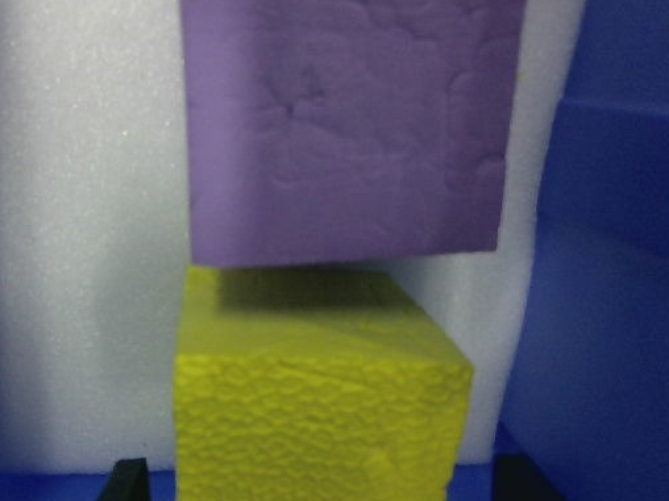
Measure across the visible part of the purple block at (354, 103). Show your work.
Actual size ≈ 6.0 cm
Edges: (188, 103), (510, 103)
Size in pixels = 510 − 188 = 322 px
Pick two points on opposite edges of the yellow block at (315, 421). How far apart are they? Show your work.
Actual size ≈ 5.8 cm
Edges: (176, 419), (463, 424)
Size in pixels = √((463 − 176)² + (424 − 419)²) = 287 px
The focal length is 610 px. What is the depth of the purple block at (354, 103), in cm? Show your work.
Depth = focal length × actual size ÷ size in pixels = 610 × 6.0 ÷ 322 = 11.4 cm
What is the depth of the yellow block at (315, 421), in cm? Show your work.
Depth = focal length × actual size ÷ size in pixels = 610 × 5.8 ÷ 287 = 12.3 cm
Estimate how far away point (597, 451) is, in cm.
15.6
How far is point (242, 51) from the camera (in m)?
0.108
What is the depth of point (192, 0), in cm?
10.6
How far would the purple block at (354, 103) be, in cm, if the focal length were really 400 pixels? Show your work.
Depth = focal length × actual size ÷ size in pixels = 400 × 6.0 ÷ 322 = 7.5 cm
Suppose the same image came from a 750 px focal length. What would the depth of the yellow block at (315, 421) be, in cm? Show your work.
Depth = focal length × actual size ÷ size in pixels = 750 × 5.8 ÷ 287 = 15.2 cm
